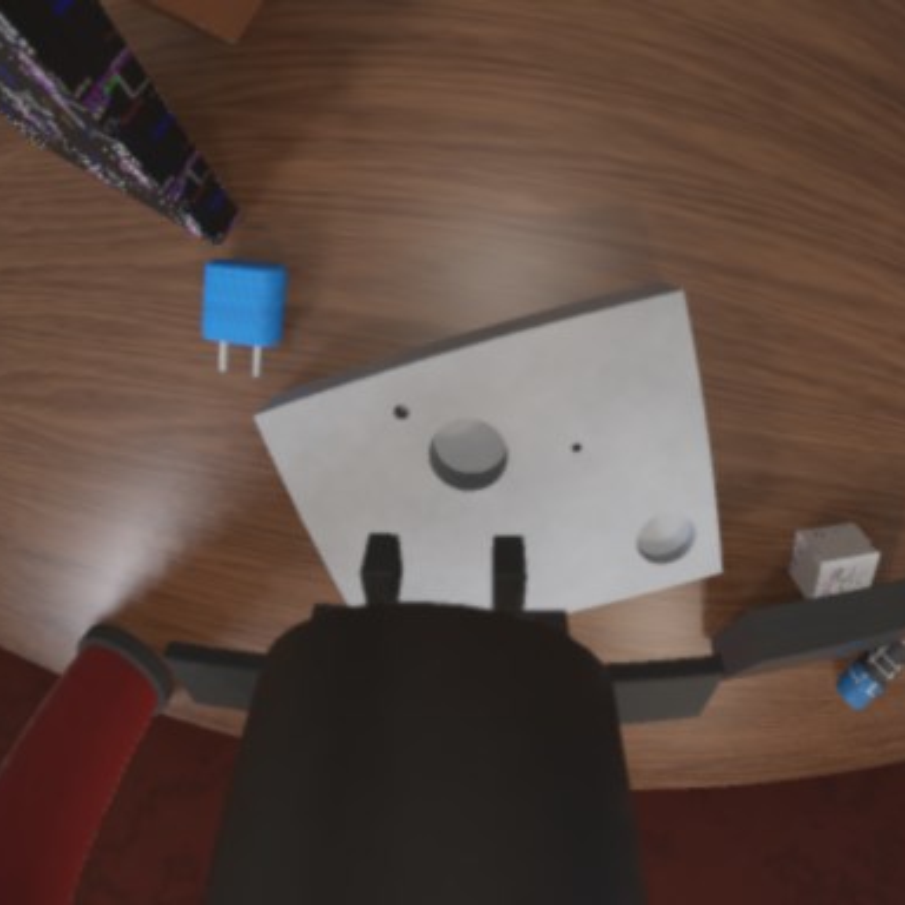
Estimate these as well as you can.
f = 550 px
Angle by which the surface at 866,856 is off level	90 deg
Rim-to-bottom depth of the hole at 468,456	2 cm
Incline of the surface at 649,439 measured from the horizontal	0 deg
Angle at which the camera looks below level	65 deg
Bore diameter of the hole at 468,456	4 cm
